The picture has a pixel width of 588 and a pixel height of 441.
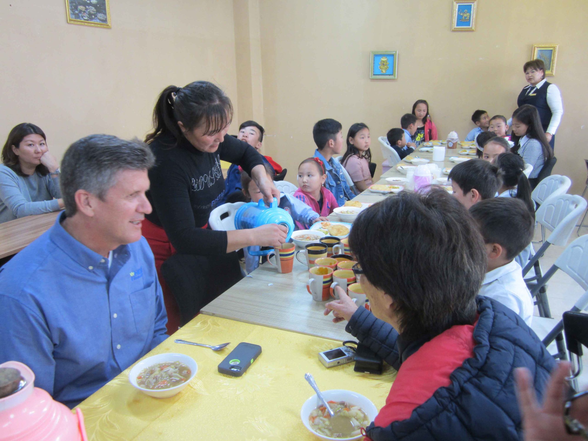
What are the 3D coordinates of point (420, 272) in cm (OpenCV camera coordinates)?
(23, 9, 75)

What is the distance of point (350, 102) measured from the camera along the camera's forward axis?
6746 mm

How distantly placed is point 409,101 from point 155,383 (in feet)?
21.1

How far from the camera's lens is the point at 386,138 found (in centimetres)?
582

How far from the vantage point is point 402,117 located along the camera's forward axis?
6211mm

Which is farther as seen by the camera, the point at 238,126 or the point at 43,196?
the point at 238,126

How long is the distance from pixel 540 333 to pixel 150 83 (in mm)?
4673

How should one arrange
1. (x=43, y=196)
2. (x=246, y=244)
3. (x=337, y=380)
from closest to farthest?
(x=337, y=380) < (x=246, y=244) < (x=43, y=196)

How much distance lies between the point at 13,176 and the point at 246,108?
13.8 feet

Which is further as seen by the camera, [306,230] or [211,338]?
[306,230]

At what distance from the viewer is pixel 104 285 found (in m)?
1.23

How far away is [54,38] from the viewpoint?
12.3ft

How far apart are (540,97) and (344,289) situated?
5.37 meters

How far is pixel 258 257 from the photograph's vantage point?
205 cm

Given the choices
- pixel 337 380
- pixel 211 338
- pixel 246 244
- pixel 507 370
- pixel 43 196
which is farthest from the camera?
pixel 43 196

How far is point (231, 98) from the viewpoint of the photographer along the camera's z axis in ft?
21.4

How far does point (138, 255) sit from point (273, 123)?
19.5 ft

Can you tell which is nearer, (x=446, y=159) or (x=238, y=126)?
(x=446, y=159)

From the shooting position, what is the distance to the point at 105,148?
3.70ft

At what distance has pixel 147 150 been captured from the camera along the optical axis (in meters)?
1.25

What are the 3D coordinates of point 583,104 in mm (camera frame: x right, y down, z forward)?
(4123, -1648, 5824)

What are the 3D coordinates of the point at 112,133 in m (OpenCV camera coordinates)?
(-2.02, -0.96, 4.54)

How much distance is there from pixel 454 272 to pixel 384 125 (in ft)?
20.9
